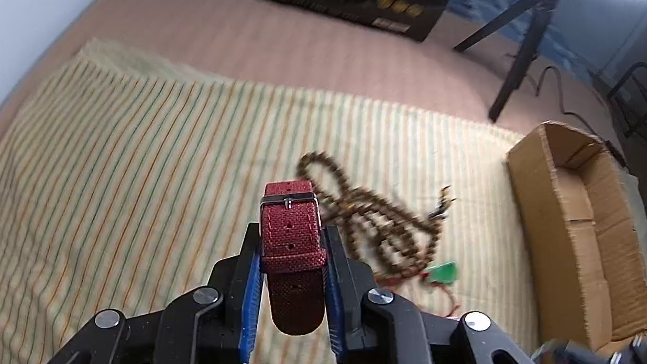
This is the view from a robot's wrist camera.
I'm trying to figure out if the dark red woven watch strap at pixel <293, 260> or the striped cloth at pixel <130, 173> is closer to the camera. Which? The dark red woven watch strap.
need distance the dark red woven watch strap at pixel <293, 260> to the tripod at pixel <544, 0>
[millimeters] 390 millimeters.
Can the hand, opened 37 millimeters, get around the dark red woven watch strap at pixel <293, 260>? Yes.
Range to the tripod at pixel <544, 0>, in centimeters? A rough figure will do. 25 centimeters.
